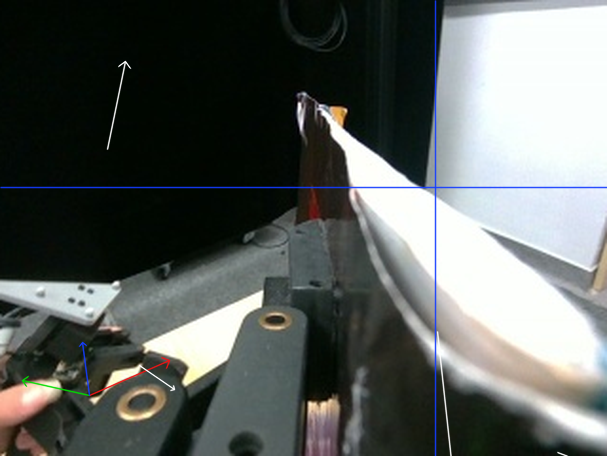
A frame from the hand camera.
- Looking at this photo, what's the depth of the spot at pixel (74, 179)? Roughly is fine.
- Approx. 1.2 metres
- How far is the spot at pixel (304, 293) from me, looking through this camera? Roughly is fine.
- Approx. 0.1 metres
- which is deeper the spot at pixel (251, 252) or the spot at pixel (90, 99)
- The spot at pixel (251, 252)
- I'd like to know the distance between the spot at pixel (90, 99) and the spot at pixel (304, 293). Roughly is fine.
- Approx. 1.3 metres
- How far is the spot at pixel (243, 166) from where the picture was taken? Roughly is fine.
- Approx. 1.6 metres
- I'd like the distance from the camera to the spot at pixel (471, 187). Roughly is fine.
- Approx. 1.7 metres
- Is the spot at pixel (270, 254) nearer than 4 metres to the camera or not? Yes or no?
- Yes
